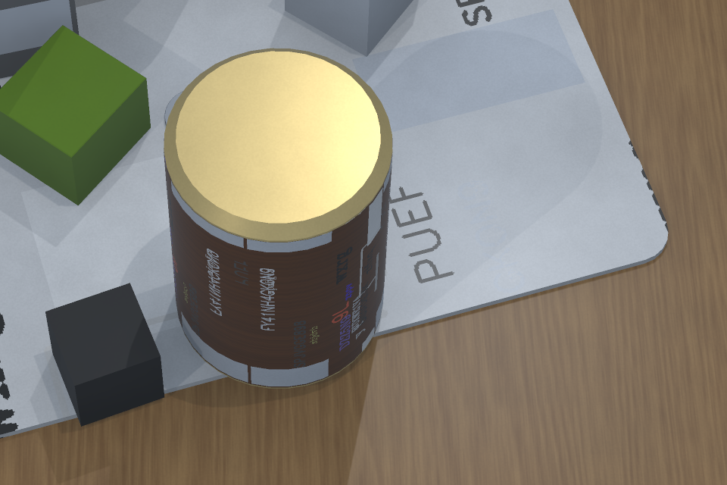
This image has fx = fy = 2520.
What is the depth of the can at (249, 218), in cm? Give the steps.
Physical span ~ 7.2 cm
Opposite edges: (169, 218), (388, 218)
Span in pixels = 388 - 169 = 219 px
Distance from the camera = focal length * physical span / span in pixels = 2520 * 7.2 / 219 = 82.8 cm
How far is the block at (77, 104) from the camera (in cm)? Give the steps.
Physical span ~ 5.3 cm
Opposite edges: (31, 174), (110, 55)
Span in pixels = sqrt((110 - 31)**2 + (174 - 55)**2) = 143 px
Distance from the camera = focal length * physical span / span in pixels = 2520 * 5.3 / 143 = 93.4 cm
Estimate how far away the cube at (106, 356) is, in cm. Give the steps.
Physical span ~ 4.2 cm
Opposite edges: (86, 297), (125, 410)
Span in pixels = sqrt((125 - 86)**2 + (410 - 297)**2) = 120 px
Distance from the camera = focal length * physical span / span in pixels = 2520 * 4.2 / 120 = 88.2 cm
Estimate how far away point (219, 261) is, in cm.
81.5
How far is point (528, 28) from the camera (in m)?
0.968
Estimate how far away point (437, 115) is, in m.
0.947
